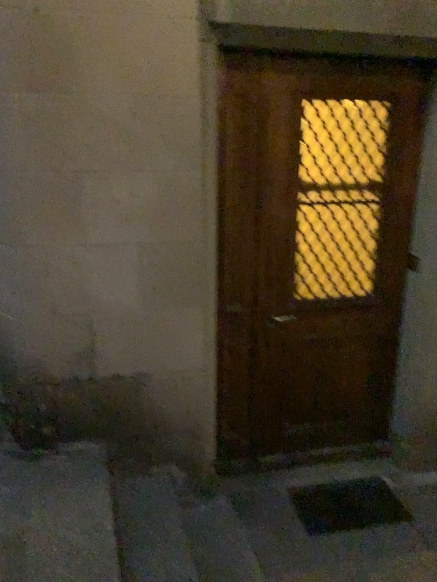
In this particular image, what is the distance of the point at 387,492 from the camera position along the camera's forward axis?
9.63 feet

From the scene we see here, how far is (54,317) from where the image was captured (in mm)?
2224

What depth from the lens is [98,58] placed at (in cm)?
206

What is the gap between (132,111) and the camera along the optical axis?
2.13 metres

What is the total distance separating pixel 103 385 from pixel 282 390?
3.72ft

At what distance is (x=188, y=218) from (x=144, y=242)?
0.22 meters

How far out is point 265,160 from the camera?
257 cm

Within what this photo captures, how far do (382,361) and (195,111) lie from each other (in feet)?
5.86

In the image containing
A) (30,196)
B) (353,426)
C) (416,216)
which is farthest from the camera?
(353,426)

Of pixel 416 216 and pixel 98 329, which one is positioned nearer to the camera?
pixel 98 329

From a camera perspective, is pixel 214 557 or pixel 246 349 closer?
pixel 214 557

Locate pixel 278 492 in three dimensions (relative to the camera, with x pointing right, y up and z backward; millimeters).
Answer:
(337, -1140, -2933)

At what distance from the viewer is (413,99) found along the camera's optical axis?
2.65 metres

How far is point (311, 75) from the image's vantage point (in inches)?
99.1

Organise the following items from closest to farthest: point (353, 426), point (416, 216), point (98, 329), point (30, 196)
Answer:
point (30, 196), point (98, 329), point (416, 216), point (353, 426)

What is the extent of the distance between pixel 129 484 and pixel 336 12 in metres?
2.30

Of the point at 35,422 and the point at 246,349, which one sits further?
the point at 246,349

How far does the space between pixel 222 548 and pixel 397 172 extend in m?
2.06

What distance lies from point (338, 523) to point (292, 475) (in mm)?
395

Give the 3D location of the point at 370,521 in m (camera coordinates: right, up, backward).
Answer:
(0.80, -1.22, -2.74)

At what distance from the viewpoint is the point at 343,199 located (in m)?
2.76

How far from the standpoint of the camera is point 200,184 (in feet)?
7.52

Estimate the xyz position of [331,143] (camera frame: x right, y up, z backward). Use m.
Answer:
(0.59, 0.77, -2.68)
